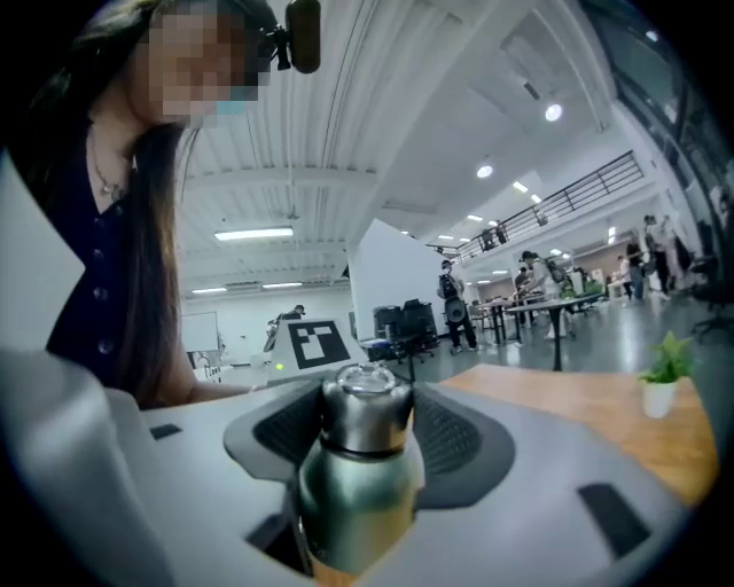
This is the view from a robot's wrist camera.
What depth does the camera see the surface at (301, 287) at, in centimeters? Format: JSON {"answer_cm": 423}
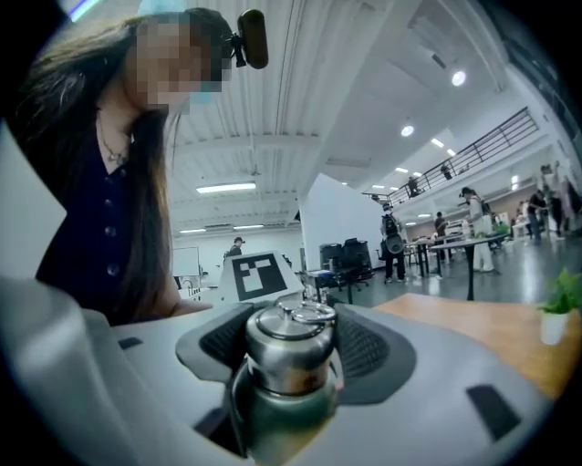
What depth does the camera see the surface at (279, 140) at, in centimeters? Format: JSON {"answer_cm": 162}
